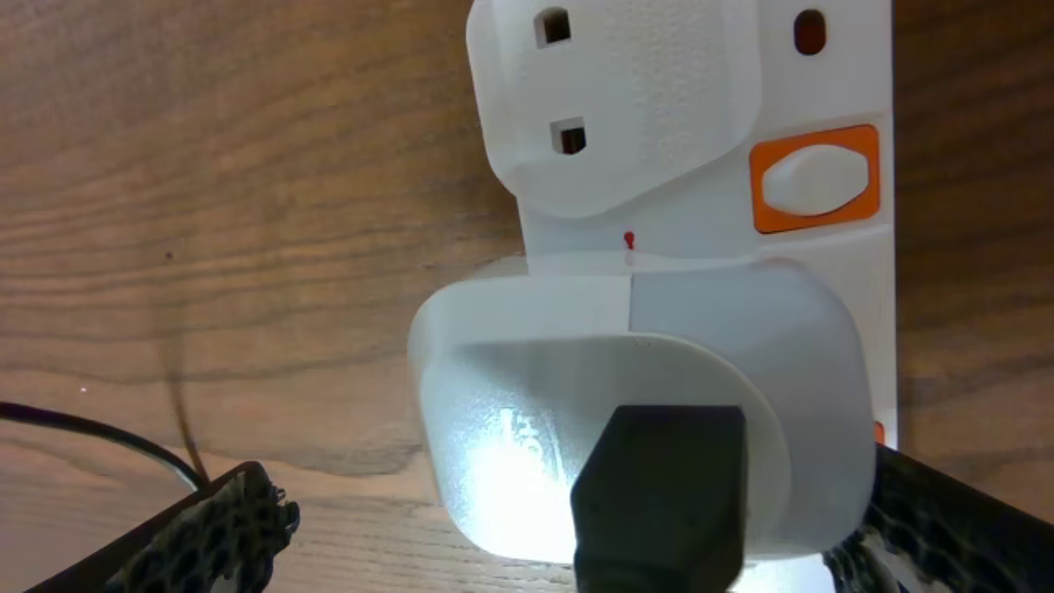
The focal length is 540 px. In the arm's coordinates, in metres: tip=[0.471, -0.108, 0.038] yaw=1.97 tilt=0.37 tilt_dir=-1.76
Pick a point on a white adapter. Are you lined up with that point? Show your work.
White adapter: pixel (685, 116)
Going straight down, the gripper lands at: (521, 490)
Error right in the image ≈ 0.023 m
Error up in the image ≈ 0.065 m
Image right, in the arm's axes = (cos(yaw), sin(yaw)) = (cos(1.97), sin(1.97)) = (-0.389, 0.921)
Image up, in the arm's axes = (-sin(yaw), cos(yaw)) = (-0.921, -0.389)
Move = error right * image right + error up * image up = 0.023 * (-0.389, 0.921) + 0.065 * (-0.921, -0.389) = (-0.069, -0.004) m
Goal = tip + move = (0.471, -0.108) + (-0.069, -0.004) = (0.402, -0.112) m
Distance to move = sqrt((-0.069)^2 + (-0.004)^2) = 0.069 m
Lined up (within 0.02 m)? 0.069 >= 0.02, so no
